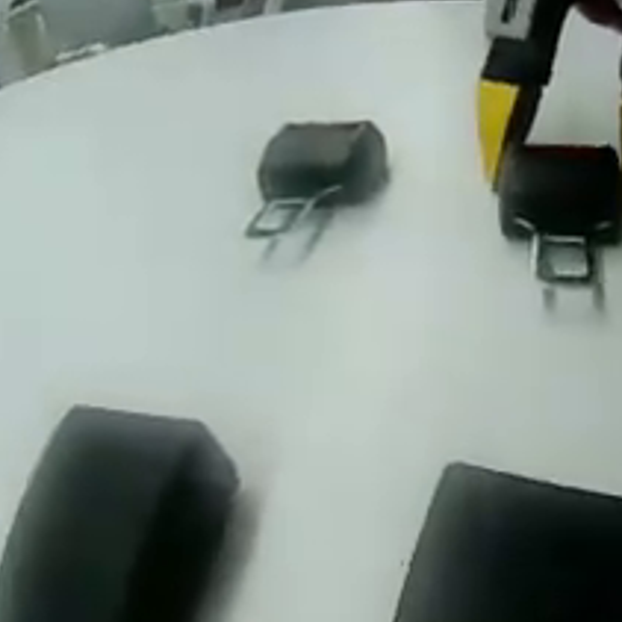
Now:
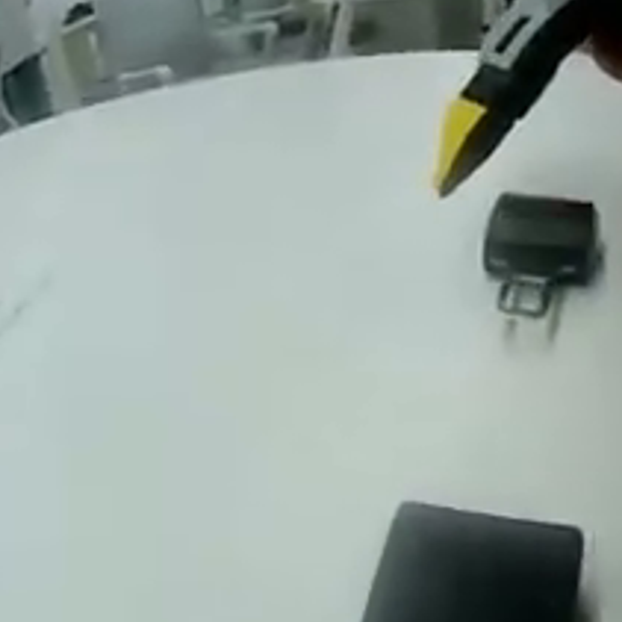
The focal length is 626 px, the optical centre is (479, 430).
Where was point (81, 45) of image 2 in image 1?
[28, 28]
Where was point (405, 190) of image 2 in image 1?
[232, 132]
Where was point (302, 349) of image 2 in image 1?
[89, 283]
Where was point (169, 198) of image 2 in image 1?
[35, 164]
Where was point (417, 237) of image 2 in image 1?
[223, 173]
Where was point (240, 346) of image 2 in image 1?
[43, 287]
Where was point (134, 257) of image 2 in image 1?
out of view
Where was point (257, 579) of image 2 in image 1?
out of view
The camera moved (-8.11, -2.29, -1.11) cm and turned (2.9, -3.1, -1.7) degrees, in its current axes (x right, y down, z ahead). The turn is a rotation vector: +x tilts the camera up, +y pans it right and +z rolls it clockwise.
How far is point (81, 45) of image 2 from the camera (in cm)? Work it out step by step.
Match in image 1: (28, 28)
Lens distortion: too large to triangulate
Depth ≈ 236.5 cm
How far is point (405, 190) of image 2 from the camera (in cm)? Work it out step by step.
Match in image 1: (232, 132)
Lens distortion: too large to triangulate
Depth ≈ 35.0 cm
